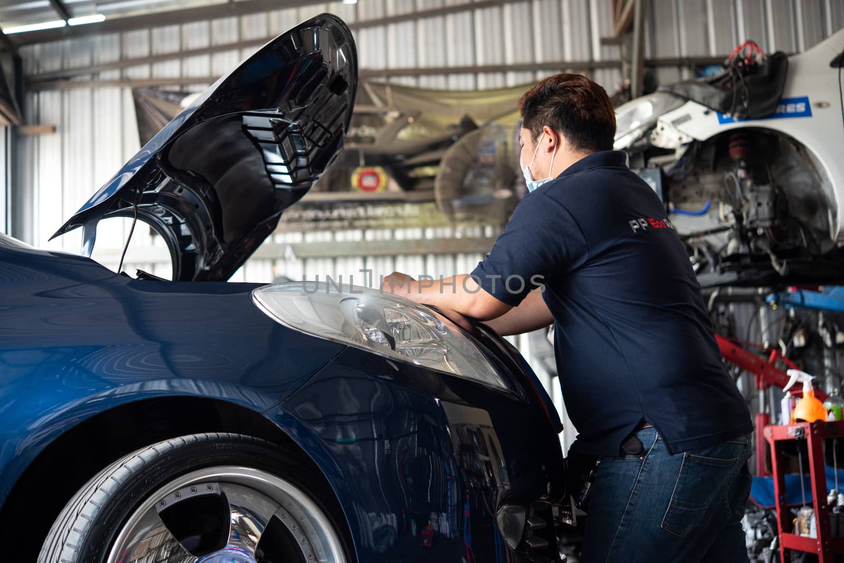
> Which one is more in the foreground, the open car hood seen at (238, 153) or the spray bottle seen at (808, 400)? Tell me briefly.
Pretty sure it's the open car hood.
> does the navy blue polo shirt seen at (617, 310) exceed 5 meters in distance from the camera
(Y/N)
N
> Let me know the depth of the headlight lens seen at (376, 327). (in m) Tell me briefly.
Around 2.03 meters.
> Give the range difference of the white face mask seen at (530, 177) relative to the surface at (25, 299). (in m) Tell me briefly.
It's 0.54 meters deeper.
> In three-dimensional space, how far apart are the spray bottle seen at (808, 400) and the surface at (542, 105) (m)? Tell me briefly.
I'd say 2.23 meters.
